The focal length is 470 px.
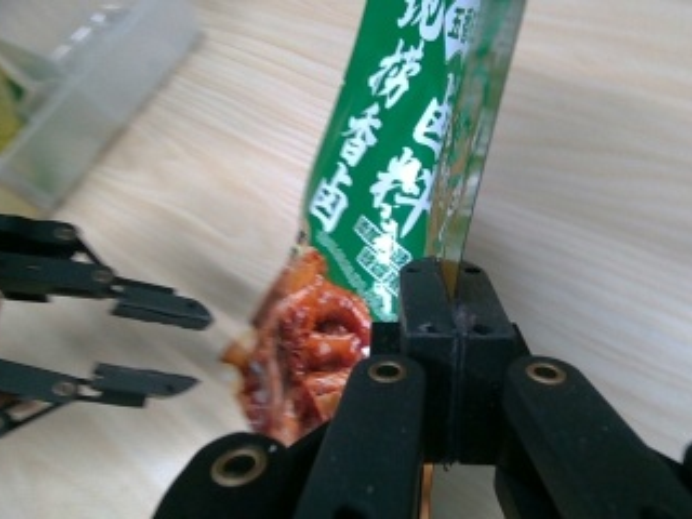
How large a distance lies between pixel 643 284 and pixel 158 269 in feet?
0.87

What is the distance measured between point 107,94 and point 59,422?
216 mm

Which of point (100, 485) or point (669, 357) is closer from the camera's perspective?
point (669, 357)

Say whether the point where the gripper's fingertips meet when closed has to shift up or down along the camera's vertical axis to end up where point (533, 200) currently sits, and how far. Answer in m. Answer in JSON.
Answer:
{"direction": "up", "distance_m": 0.037}

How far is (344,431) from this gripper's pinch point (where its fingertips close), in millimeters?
57

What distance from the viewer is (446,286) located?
0.313 feet

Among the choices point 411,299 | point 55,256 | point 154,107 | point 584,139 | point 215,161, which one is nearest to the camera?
point 411,299

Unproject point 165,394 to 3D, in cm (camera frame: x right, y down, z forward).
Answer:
(-7.3, 5.5, 19.9)

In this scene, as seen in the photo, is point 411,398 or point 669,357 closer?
point 411,398

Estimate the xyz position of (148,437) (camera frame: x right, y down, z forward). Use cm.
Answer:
(-10.0, 9.1, 25.0)

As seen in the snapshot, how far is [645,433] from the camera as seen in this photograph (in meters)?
0.17

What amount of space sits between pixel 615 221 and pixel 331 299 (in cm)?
14.2

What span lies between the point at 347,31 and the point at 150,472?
0.30 meters

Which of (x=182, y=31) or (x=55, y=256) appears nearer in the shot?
(x=55, y=256)

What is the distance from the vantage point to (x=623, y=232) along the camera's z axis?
0.692 feet

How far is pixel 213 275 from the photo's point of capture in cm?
28.1

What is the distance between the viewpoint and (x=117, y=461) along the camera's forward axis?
250 millimetres

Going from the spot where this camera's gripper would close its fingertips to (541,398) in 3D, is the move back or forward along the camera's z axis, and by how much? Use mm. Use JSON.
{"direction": "back", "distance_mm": 48}

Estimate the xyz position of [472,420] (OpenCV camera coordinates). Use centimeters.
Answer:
(2.1, 2.7, 7.8)

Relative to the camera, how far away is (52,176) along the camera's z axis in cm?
33.6

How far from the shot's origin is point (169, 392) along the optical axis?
0.20 m

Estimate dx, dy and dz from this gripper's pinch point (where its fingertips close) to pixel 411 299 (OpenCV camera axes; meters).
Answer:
(-0.007, 0.001, -0.020)

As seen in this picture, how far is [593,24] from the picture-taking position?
268 millimetres

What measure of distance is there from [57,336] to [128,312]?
126mm

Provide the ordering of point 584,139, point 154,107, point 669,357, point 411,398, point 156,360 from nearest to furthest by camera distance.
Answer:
point 411,398
point 669,357
point 584,139
point 156,360
point 154,107

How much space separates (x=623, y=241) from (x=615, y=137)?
6.1cm

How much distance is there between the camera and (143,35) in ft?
1.13
